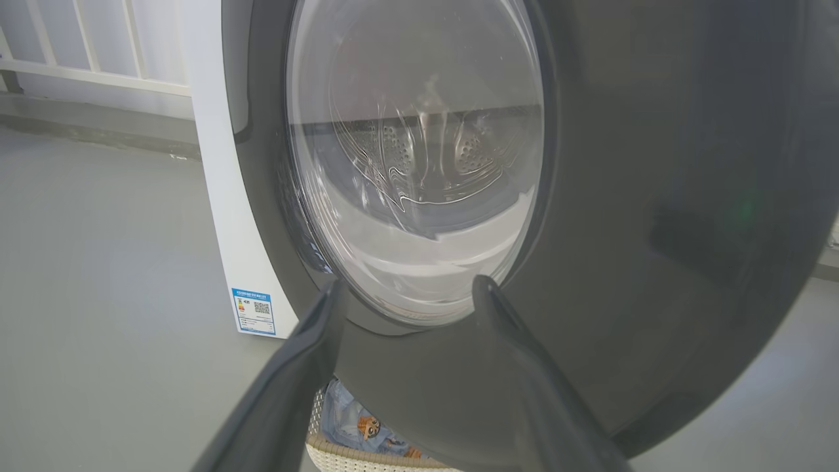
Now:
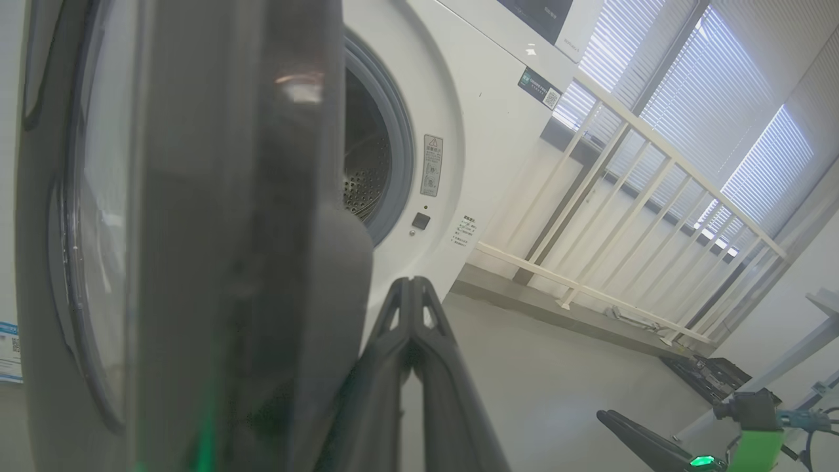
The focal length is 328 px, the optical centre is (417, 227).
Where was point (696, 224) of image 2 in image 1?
out of view
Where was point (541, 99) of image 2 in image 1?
out of view
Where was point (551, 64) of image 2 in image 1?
out of view
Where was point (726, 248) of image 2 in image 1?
out of view
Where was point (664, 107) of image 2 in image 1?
out of view
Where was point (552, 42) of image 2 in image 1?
out of view
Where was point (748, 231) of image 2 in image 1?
out of view
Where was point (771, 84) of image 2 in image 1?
out of view
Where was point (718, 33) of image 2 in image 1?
out of view
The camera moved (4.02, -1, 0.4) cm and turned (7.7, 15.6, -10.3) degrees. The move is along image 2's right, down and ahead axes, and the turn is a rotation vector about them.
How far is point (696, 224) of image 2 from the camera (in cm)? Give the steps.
Same point in image 1: out of view, so can't triangulate
Estimated depth ≈ 165.9 cm
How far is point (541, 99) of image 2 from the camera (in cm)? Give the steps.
Same point in image 1: out of view, so can't triangulate
Estimated depth ≈ 40.2 cm
